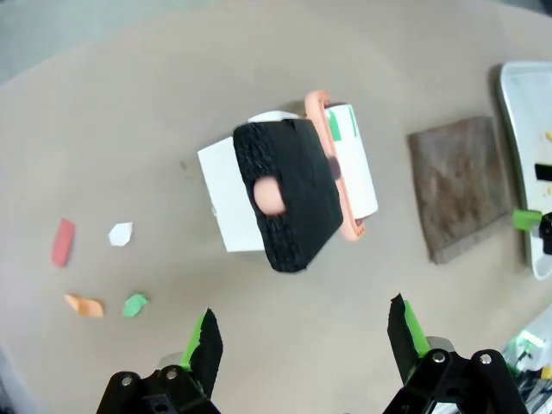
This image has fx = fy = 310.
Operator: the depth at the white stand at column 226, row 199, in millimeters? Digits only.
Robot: 279
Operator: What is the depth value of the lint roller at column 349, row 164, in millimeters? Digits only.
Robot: 262
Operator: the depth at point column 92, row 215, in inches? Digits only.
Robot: 10.6
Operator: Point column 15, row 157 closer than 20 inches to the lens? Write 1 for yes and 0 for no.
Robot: 1
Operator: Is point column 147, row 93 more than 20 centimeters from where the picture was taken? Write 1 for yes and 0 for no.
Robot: 1
